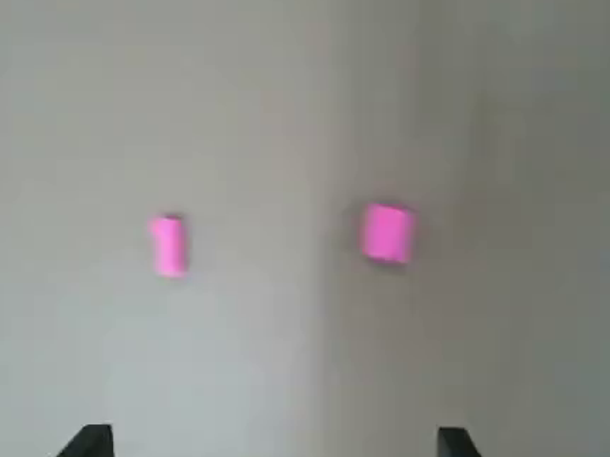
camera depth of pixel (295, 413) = 364 mm.
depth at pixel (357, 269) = 360 mm.
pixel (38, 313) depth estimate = 374 mm.
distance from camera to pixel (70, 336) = 373 mm.
